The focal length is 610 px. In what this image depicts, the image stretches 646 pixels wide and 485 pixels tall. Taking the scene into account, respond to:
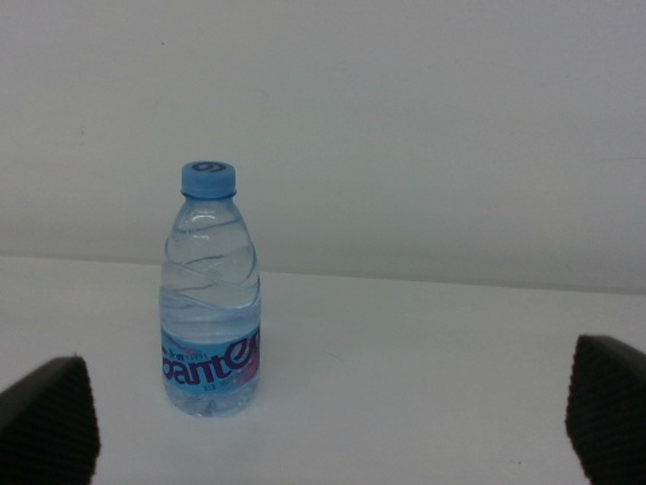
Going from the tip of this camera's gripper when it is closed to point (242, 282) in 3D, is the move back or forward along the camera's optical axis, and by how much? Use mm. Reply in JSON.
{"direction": "forward", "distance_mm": 254}

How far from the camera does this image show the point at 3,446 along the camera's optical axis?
8.8 cm

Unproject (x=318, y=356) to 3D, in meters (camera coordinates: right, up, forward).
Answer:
(-0.004, -0.090, 0.482)

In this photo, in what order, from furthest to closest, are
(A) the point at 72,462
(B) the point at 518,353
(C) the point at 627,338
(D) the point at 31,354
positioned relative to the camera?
(C) the point at 627,338, (B) the point at 518,353, (D) the point at 31,354, (A) the point at 72,462

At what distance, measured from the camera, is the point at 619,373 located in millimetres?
101

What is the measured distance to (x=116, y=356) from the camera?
1.498 ft

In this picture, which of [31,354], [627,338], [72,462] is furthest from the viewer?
[627,338]

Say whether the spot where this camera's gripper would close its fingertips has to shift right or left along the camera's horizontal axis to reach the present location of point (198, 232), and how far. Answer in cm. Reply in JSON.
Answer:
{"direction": "left", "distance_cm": 7.7}

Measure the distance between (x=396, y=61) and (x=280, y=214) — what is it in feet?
0.630

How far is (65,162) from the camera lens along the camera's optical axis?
2.014 feet

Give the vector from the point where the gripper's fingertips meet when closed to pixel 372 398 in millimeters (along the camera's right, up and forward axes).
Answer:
(31, -81, 322)

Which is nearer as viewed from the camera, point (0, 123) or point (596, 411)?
point (596, 411)

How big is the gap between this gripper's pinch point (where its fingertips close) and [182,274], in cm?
25.9

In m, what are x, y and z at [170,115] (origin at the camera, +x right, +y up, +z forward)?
(-0.149, 0.124, 0.593)

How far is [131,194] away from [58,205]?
0.078 m

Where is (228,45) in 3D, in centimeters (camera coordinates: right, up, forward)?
(-8.8, 18.3, 56.5)

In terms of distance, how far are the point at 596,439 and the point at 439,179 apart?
0.524 meters

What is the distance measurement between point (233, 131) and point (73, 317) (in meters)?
0.231

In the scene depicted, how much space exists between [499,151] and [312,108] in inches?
7.46

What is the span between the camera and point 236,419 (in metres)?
0.406

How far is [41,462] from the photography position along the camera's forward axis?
0.320 ft

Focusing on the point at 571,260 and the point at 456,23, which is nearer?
the point at 456,23

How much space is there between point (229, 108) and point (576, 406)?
51.9 centimetres

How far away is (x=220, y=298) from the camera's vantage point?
1.200 ft

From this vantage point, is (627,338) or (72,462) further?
(627,338)

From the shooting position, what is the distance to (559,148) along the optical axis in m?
0.604

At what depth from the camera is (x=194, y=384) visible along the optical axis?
15.09 inches
